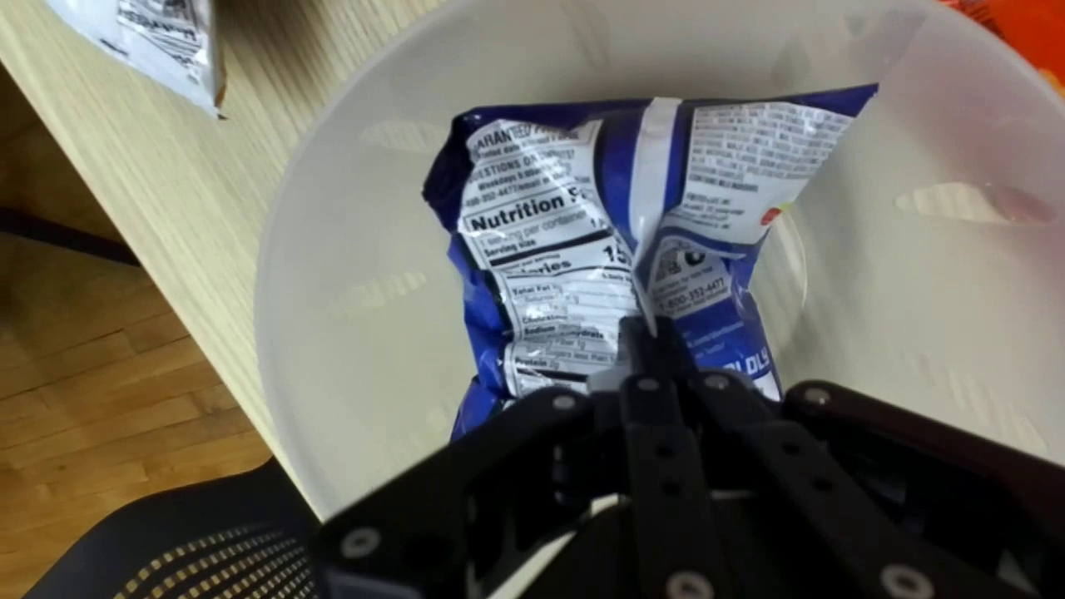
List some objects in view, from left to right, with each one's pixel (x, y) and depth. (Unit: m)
1. black chair: [246, 535]; 0.570 m
2. white plastic bowl: [921, 269]; 0.201 m

